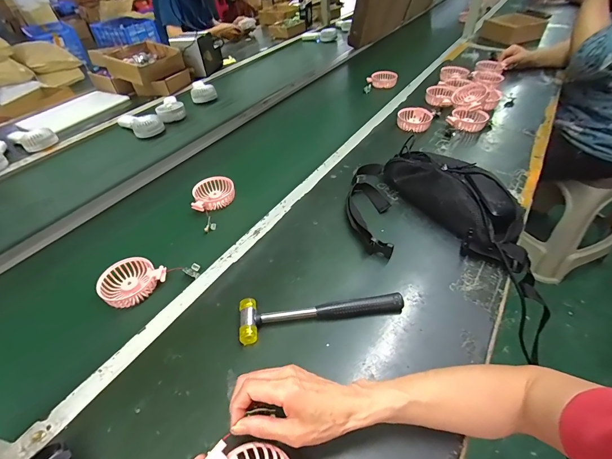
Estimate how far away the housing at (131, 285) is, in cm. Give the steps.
Edge pixels: (97, 281), (165, 280)
Actual size ≈ 11.8 cm
Apparent size = √((165 − 97)² + (281 − 280)²) = 68 px
Focal length ≈ 320 px
Distance from the camera = focal length × actual size ÷ apparent size = 320 × 11.8 ÷ 68 = 55.5 cm
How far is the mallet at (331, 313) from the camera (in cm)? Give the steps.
Edge pixels: (239, 316), (401, 311)
Actual size ≈ 23.9 cm
Apparent size = √((401 − 239)² + (316 − 311)²) = 162 px
Distance from the camera = focal length × actual size ÷ apparent size = 320 × 23.9 ÷ 162 = 47.2 cm
